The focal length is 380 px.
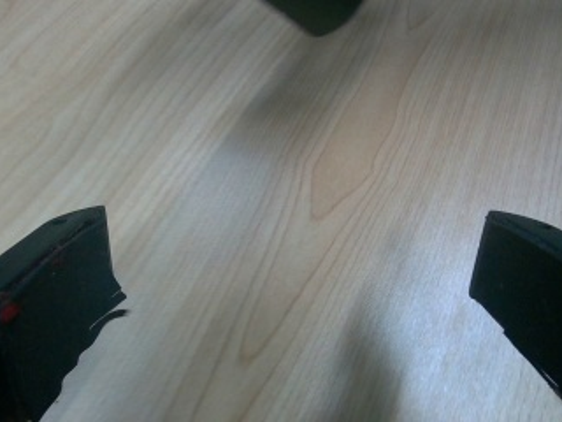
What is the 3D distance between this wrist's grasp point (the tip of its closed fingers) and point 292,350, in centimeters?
4.1

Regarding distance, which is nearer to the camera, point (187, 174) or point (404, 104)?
point (187, 174)

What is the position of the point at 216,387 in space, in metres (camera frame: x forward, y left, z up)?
(0.120, 0.020, -0.056)

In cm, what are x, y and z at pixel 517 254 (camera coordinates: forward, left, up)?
(8.0, -4.8, -0.9)

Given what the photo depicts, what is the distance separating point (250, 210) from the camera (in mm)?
152

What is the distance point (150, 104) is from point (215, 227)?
0.076 meters

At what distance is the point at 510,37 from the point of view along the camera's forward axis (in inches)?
8.21

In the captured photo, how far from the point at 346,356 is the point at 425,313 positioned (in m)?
0.032

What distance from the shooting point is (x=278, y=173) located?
161 mm

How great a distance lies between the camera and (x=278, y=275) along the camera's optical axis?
139 mm

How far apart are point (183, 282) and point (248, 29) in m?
0.145

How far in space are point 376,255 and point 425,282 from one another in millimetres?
19

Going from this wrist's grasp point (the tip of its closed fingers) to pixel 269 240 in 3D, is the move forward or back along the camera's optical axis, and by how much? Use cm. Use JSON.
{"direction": "forward", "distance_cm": 3.2}

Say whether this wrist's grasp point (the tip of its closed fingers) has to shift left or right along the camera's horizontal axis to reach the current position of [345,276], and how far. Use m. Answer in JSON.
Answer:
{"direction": "right", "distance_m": 0.021}

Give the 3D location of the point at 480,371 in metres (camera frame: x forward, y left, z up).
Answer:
(0.125, -0.064, -0.051)

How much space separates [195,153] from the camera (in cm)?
16.5

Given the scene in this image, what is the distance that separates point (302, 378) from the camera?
12.2 cm

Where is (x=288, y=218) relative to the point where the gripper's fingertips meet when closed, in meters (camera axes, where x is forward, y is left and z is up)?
(0.037, -0.001, 0.004)

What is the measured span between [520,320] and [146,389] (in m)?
0.105

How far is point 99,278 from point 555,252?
8.9 centimetres

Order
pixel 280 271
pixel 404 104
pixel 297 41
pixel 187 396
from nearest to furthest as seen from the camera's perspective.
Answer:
pixel 187 396, pixel 280 271, pixel 404 104, pixel 297 41

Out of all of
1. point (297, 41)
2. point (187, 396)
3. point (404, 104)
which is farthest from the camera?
point (297, 41)

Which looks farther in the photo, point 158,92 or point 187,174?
point 158,92

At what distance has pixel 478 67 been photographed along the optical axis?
0.644 ft

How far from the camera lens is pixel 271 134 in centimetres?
17.2

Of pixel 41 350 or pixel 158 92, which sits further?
pixel 158 92

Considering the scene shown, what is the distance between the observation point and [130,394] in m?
0.118
